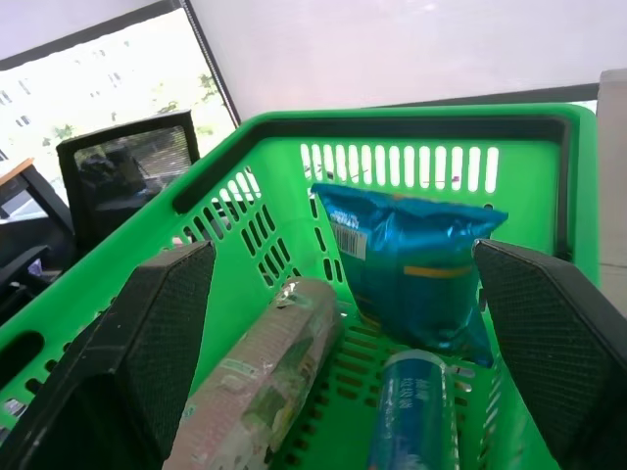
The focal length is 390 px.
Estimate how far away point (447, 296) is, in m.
0.276
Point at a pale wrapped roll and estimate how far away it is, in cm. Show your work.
Position in the image: (264, 377)
Opposite edges: (220, 362), (301, 408)
Size in the image = sqrt((301 - 220)^2 + (408 - 362)^2) = 93 px
Actual size ≈ 7.1 cm
Depth = focal length * actual size / size in the image = 390 * 7.1 / 93 = 29.8 cm
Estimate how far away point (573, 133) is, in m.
0.232
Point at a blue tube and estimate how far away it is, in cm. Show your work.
Position in the image: (416, 416)
Opposite edges: (378, 409), (454, 409)
Size in the image = 454 - 378 = 76 px
Actual size ≈ 4.9 cm
Depth = focal length * actual size / size in the image = 390 * 4.9 / 76 = 25.1 cm
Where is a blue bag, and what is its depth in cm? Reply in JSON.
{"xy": [412, 263], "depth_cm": 27.3}
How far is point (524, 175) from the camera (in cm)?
26.9
